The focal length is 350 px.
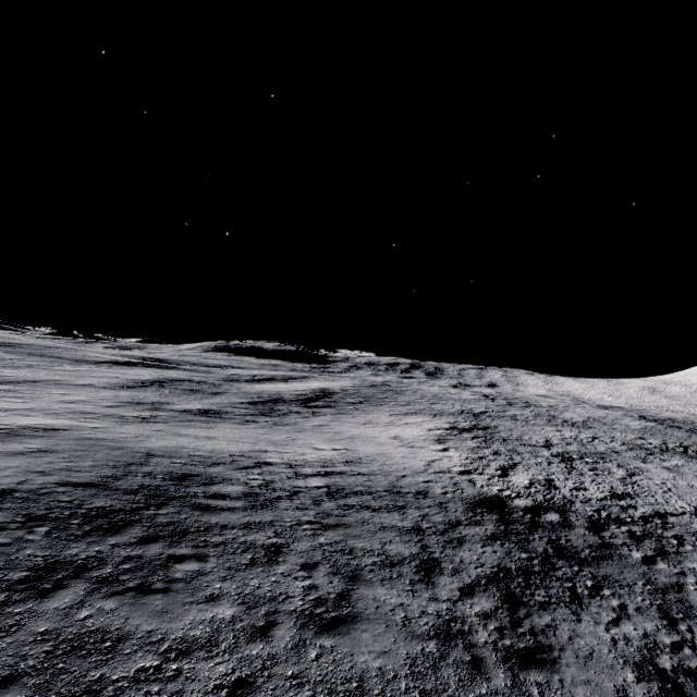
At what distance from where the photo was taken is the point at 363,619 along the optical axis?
7.41 meters

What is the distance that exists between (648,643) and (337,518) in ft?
27.4

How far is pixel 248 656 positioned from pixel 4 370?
42256 millimetres

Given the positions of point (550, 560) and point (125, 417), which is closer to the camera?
point (550, 560)

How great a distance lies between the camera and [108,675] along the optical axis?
17.2ft

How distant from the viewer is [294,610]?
7309mm

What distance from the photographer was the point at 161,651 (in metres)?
5.81

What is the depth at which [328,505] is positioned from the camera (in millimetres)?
12797

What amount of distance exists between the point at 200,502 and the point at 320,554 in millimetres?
4472

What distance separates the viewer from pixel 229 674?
5.61 m

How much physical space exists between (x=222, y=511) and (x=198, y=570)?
3.04 meters

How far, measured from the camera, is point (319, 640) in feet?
21.7

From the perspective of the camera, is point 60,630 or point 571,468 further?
point 571,468

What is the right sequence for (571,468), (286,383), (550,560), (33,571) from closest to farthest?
(33,571)
(550,560)
(571,468)
(286,383)

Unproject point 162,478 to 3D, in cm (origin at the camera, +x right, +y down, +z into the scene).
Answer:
(-680, 477, 1277)

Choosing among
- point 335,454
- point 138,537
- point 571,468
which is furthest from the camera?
point 571,468

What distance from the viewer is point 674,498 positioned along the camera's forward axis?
18.5 m

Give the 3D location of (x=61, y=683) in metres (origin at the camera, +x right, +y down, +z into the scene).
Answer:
(-4.10, 4.79, 4.98)

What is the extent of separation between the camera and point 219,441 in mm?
19094

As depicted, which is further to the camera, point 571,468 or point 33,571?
point 571,468

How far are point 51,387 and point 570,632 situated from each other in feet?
117

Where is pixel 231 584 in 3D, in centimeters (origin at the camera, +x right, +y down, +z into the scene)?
(-261, 526, 777)

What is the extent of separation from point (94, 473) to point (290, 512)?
7.01 meters
